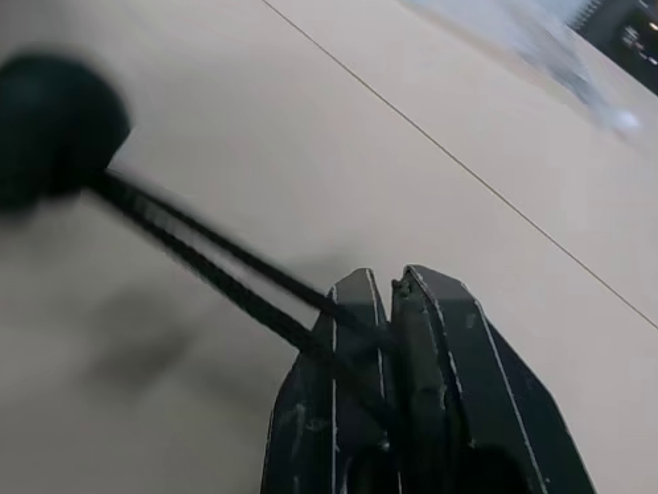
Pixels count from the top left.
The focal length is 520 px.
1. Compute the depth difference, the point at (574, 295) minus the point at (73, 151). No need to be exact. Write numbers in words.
ten centimetres
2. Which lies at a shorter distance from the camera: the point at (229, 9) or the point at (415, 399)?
the point at (415, 399)
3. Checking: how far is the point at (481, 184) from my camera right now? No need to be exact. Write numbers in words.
twenty centimetres
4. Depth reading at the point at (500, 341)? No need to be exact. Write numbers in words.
seven centimetres
